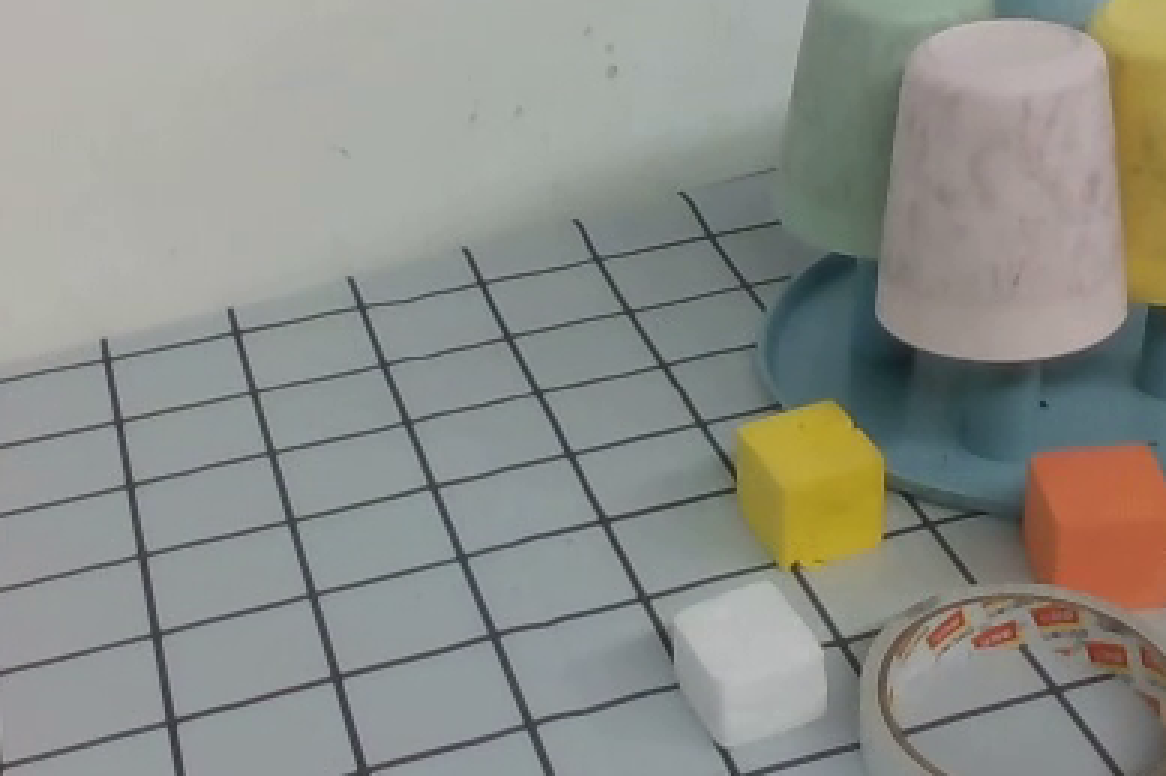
Prompt: Say someone nudges the yellow cube near (810,465) straight away from the middle of the picture. Would it slide left or right?
Response: right

Prompt: With pixel columns counted from the left edge, is the yellow cube near (810,465)'s column minus the centre column negative or positive?
Response: positive

